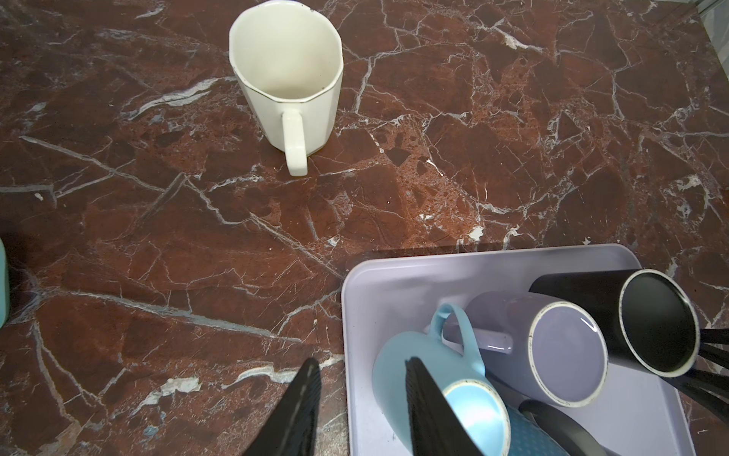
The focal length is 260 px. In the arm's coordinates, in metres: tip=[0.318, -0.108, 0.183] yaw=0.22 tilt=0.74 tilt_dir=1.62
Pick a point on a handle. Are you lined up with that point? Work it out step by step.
Handle: at (294, 144)
Going straight down, the gripper lands at: (333, 328)
Error right in the image ≈ -0.038 m
Error up in the image ≈ 0.128 m
Image right, in the arm's axes = (cos(yaw), sin(yaw)) = (cos(0.22), sin(0.22)) = (0.976, 0.218)
Image up, in the arm's axes = (-sin(yaw), cos(yaw)) = (-0.218, 0.976)
Move = error right × image right + error up × image up = -0.038 × (0.976, 0.218) + 0.128 × (-0.218, 0.976) = (-0.065, 0.117) m
Goal = tip + move = (0.318, -0.108) + (-0.065, 0.117) = (0.253, 0.009) m
Length of the move = √((-0.065)² + 0.117²) = 0.134 m
Lined up (within 0.02 m)? 0.134 ≥ 0.02, so no
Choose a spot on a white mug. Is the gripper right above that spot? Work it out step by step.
White mug: at (287, 60)
Going straight down, the gripper lands at: (333, 328)
Error right in the image ≈ -0.054 m
Error up in the image ≈ 0.231 m
Image right, in the arm's axes = (cos(yaw), sin(yaw)) = (cos(0.22), sin(0.22)) = (0.976, 0.218)
Image up, in the arm's axes = (-sin(yaw), cos(yaw)) = (-0.218, 0.976)
Move = error right × image right + error up × image up = -0.054 × (0.976, 0.218) + 0.231 × (-0.218, 0.976) = (-0.103, 0.214) m
Goal = tip + move = (0.318, -0.108) + (-0.103, 0.214) = (0.215, 0.106) m
Length of the move = √((-0.103)² + 0.214²) = 0.237 m
Lined up (within 0.02 m)? 0.237 ≥ 0.02, so no
